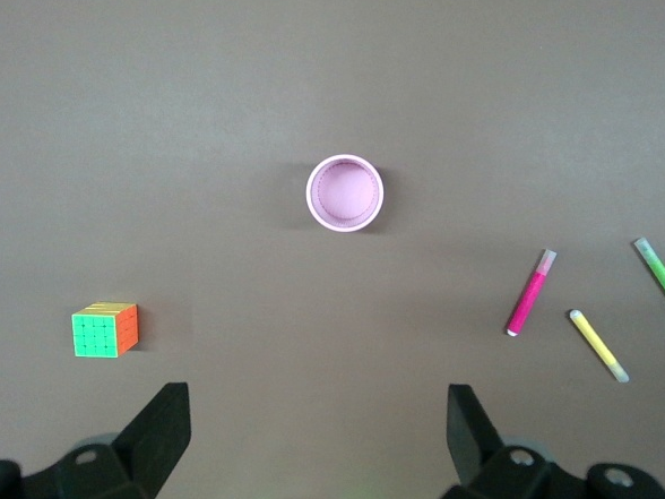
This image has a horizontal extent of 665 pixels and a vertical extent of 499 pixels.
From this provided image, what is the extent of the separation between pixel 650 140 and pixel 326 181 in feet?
1.463

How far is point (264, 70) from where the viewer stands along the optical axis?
58.8 centimetres

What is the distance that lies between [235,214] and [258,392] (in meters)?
0.269

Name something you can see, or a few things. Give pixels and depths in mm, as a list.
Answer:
- pink marker (532,293): 610 mm
- pink cup (345,194): 602 mm

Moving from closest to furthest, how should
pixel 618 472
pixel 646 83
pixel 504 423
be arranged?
pixel 618 472 < pixel 646 83 < pixel 504 423

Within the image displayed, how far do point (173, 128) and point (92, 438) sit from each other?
19.47 inches

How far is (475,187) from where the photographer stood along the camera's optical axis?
0.600 m

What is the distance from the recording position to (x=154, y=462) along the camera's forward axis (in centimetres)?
12.7

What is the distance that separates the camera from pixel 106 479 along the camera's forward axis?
10.1 cm

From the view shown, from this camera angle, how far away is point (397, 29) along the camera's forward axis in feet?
1.875

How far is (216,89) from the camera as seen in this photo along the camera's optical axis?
0.596m

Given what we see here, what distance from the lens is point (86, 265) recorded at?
646 mm

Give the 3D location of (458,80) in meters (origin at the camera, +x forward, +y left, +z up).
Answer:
(0.578, -0.169, 0.226)

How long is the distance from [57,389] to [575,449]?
79.8 centimetres

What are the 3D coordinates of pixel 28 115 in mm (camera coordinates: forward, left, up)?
(614, 421, 185)

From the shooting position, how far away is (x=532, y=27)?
0.562 metres

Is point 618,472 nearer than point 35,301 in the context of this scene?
Yes

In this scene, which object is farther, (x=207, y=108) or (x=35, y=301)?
(x=35, y=301)
